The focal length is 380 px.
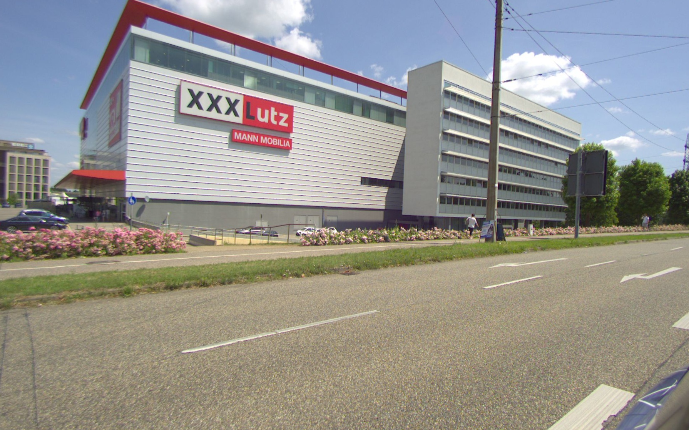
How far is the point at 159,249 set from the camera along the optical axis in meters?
12.1

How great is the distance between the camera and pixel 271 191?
61948 mm

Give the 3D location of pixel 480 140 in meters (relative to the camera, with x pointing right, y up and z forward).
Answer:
(24.58, 13.03, 69.26)

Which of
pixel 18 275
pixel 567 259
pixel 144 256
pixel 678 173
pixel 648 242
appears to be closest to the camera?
pixel 18 275

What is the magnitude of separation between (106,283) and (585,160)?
26.6 meters

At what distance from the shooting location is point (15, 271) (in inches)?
317

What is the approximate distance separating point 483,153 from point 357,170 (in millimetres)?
23242

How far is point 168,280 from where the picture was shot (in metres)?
7.45

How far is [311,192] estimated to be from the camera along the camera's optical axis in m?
66.8

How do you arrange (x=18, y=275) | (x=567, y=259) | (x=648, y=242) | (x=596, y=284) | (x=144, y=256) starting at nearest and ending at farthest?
(x=18, y=275) → (x=596, y=284) → (x=144, y=256) → (x=567, y=259) → (x=648, y=242)

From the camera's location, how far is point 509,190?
76.3 meters

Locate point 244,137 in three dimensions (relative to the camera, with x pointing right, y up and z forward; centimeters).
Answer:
(-1521, 1144, 5835)

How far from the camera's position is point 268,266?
910 cm

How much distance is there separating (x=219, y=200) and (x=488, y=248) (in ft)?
158

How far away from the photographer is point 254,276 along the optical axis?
8.45m

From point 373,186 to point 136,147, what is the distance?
42.4 meters

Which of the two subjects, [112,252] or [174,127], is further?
[174,127]

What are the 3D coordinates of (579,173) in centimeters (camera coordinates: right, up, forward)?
(1517, 262, 2475)

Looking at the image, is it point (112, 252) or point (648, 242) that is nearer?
point (112, 252)

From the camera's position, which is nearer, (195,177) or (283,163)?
(195,177)

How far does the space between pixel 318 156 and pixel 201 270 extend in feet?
198

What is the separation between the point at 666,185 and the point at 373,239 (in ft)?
129

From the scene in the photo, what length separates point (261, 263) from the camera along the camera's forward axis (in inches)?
379
